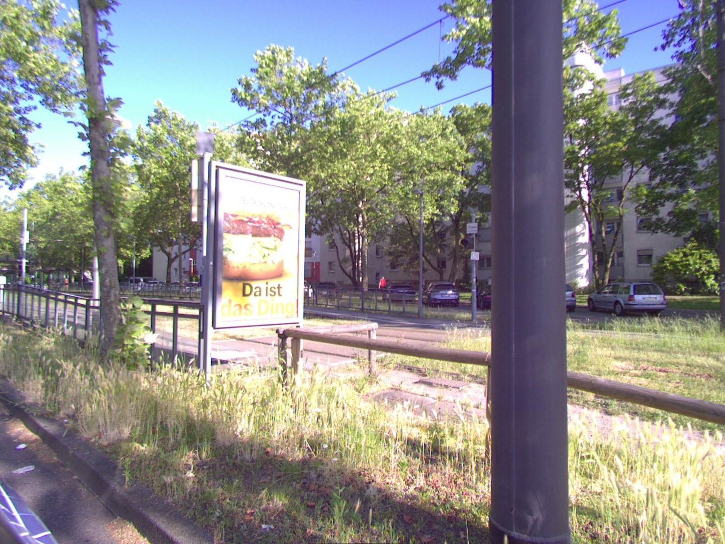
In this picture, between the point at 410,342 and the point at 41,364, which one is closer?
the point at 41,364

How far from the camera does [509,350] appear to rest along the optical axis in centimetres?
860

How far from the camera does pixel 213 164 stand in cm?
533

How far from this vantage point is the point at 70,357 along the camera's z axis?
783 cm

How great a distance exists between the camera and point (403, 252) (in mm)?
44560

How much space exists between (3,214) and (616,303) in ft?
248

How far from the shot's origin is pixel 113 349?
861 cm

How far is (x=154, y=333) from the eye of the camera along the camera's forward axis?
6068 millimetres

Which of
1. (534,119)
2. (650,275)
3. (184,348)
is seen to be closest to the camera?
(534,119)

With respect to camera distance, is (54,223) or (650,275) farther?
(54,223)

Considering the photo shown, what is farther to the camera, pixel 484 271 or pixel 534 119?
pixel 484 271

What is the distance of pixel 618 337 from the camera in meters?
10.1

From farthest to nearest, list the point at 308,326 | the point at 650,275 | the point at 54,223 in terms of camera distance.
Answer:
the point at 54,223
the point at 650,275
the point at 308,326

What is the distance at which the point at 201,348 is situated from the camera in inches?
357

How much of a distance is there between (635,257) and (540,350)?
35904 millimetres

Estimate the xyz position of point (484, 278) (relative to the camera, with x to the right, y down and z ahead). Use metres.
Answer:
(12.41, 0.65, 46.07)

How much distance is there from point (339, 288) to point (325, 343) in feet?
30.3

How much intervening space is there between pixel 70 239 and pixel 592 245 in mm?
58683

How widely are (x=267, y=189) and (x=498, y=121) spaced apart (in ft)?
14.0

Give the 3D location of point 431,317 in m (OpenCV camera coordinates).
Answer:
(2.53, 1.63, 16.73)

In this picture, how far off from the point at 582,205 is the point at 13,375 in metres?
33.1

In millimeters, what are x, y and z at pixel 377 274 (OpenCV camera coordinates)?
(1761, 301, 53409)

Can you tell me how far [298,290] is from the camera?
6185 millimetres
